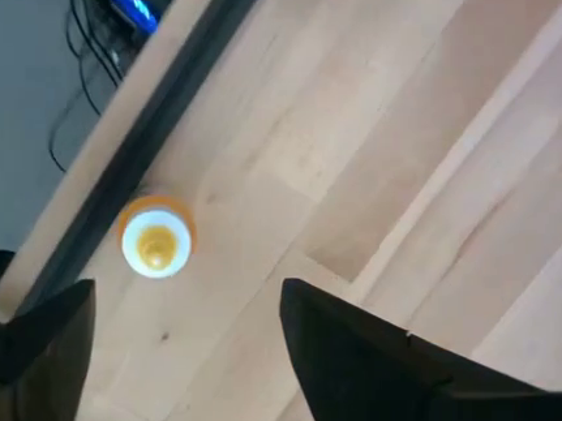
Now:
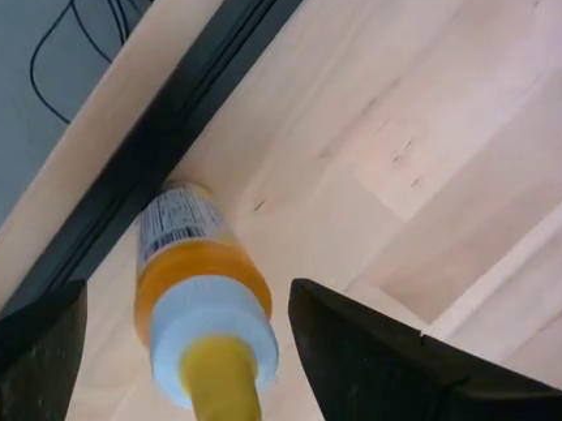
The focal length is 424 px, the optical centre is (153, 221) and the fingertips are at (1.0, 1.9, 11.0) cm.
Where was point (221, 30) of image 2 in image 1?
[169, 84]
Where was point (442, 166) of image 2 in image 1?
[335, 162]
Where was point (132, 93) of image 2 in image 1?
[116, 126]
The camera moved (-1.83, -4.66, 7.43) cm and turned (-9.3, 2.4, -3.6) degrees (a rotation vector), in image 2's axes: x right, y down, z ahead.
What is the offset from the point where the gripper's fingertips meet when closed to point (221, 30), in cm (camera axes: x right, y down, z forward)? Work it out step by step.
Match in image 1: (169, 84)
Lens distortion: small
Corrected for the turn = (169, 84) rotated by (9.3, -2.4, 3.6) degrees = (163, 4)
Parallax in x = 163 - 221 = -58 px
Pixels from centre = 163 - 153 = 10 px
Depth = (focal length * move right - pixels from centre * move ahead) / parallax = (424 * (-1.83) - 10 * 7.43) / (-58) = (-775.92 - 74.3) / (-58) = -850.22 / (-58) = 14.7 cm
Right of the camera = (x - centre x) * depth / focal length = (221 - 153) * 14.7 / 424 = 2.4 cm
Down from the camera = (y - centre y) * depth / focal length = (30 - 221) * 14.7 / 424 = -6.6 cm
From the fingertips = (right, down, depth) - fingertips = (2.4, -6.6, 14.7) - (1.0, 1.9, 11.0) = (1.4, -8.5, 3.7) cm
Would the fingertips close on that exact spot? no
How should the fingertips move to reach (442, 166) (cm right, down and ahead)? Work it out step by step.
Match in image 1: (335, 162)
Lens distortion: small
Corrected for the turn = (335, 162) rotated by (9.3, -2.4, 3.6) degrees = (326, 103)
Parallax in x = 326 - 442 = -116 px
Pixels from centre = 326 - 153 = 173 px
Depth = (focal length * move right - pixels from centre * move ahead) / parallax = (424 * (-1.83) - 173 * 7.43) / (-116) = (-775.92 - 1285.39) / (-116) = -2061.31 / (-116) = 17.8 cm
Right of the camera ≈ 12.3 cm
Down from the camera ≈ -2.4 cm
From the fingertips = (right, down, depth) - fingertips = (12.3, -2.4, 17.8) - (1.0, 1.9, 11.0) = (11.3, -4.3, 6.8) cm
Would the fingertips close on that exact spot? no
